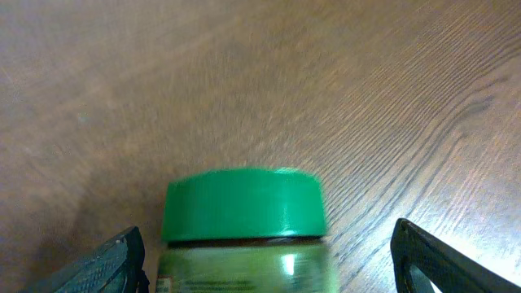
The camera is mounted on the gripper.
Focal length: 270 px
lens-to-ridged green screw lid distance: 78 mm
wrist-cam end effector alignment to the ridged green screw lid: left: 0 mm, then up: 20 mm
